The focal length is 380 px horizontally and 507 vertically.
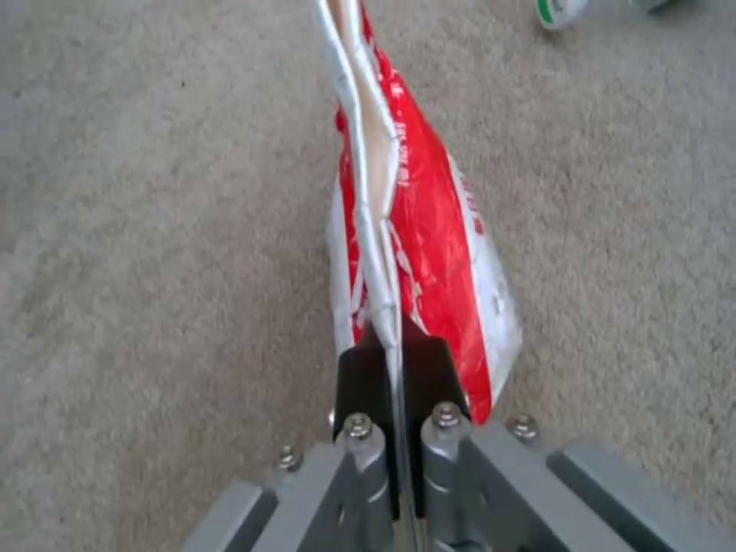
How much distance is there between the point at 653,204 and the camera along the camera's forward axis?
202mm

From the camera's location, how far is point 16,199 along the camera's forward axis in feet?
0.612

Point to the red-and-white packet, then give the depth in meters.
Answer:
(415, 230), 0.127 meters

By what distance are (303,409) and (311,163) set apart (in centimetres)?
9.8

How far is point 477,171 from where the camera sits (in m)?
0.206

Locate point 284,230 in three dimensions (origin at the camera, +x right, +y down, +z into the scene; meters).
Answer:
(-0.042, -0.016, 0.187)

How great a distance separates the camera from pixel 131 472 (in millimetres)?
145

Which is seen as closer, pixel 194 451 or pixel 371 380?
pixel 371 380

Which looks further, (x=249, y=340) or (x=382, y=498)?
(x=249, y=340)

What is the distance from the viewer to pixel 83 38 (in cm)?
23.1

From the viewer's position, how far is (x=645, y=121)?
8.84 inches

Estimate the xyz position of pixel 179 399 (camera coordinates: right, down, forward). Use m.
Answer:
(-0.079, 0.039, 0.155)

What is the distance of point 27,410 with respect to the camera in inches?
5.94

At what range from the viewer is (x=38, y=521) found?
0.137 m

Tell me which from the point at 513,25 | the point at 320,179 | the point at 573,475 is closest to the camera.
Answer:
the point at 573,475

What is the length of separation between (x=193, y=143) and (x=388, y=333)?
0.504ft

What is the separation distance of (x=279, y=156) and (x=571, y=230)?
0.157 meters

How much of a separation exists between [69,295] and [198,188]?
68 mm
